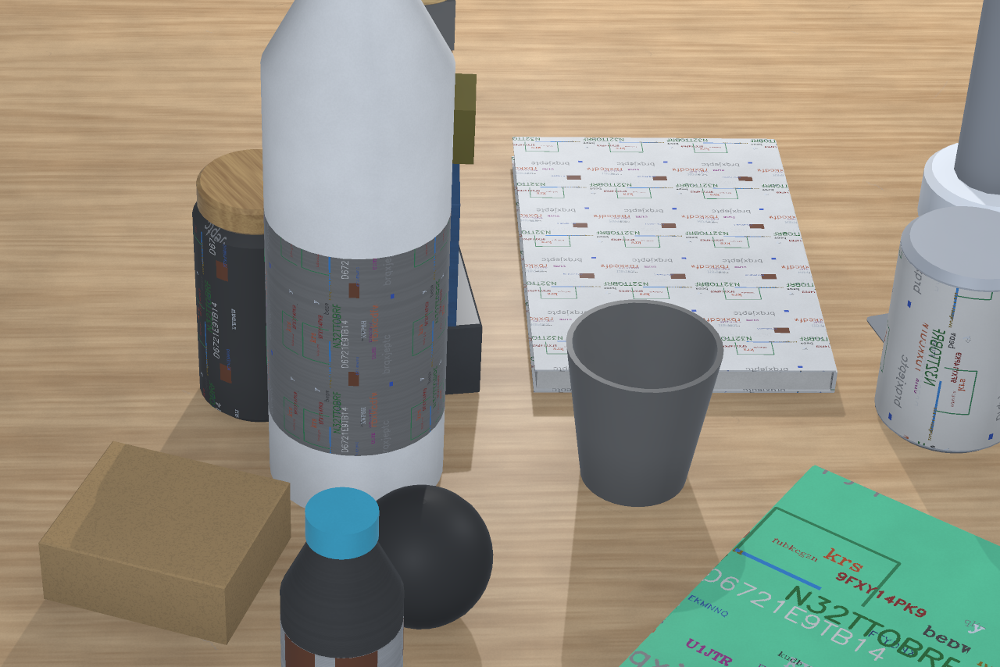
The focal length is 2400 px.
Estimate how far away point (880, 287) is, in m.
1.365
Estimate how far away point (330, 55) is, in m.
1.045
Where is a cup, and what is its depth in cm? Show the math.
Pixel: (634, 423)
Edge pixels: (639, 299), (661, 503)
Size in pixels = √((661 - 639)² + (503 - 299)²) = 205 px
Physical size ≈ 10.3 cm
Distance = focal length · physical size / size in pixels = 2400 · 10.3 / 205 = 120.6 cm
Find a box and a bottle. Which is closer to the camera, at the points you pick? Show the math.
Box: pixel (166, 542), depth ≈ 111.0 cm
Bottle: pixel (341, 589), depth ≈ 97.1 cm
Comparison: 97.1 < 111.0
Closer: bottle
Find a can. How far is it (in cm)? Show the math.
Pixel: (944, 333)
Edge pixels: (937, 209), (937, 451)
Size in pixels = 451 - 209 = 242 px
Physical size ≈ 12.5 cm
Distance = focal length · physical size / size in pixels = 2400 · 12.5 / 242 = 124.0 cm
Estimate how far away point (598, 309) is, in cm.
119.7
